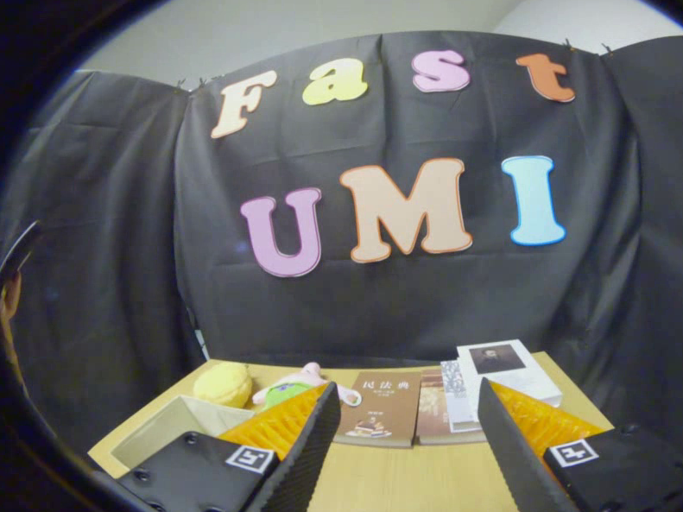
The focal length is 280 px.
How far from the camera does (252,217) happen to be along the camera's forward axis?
37.88 inches

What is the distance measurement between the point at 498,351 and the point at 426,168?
0.607m

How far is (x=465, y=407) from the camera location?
0.411 meters

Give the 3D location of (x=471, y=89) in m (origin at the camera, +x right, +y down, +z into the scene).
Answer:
(0.360, -0.627, 0.686)

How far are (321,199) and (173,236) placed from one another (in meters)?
0.661

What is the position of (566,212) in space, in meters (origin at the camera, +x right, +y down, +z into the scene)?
(0.643, -0.166, 0.630)

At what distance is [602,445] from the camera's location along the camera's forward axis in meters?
0.039

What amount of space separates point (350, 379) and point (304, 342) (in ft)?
0.943

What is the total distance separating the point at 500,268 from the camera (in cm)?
72.6

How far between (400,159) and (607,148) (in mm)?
685

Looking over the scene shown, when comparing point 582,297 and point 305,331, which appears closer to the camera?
point 582,297

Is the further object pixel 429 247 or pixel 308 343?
pixel 308 343

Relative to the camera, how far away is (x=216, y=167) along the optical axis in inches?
39.10

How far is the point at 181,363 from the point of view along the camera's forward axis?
0.932 m

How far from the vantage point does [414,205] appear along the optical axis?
796 mm

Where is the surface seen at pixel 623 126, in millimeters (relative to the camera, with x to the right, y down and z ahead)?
(880, -559, 483)

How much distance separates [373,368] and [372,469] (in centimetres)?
52.2

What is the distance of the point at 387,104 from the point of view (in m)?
0.782

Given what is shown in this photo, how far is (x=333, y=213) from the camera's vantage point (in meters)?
0.876

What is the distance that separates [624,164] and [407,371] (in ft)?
3.340
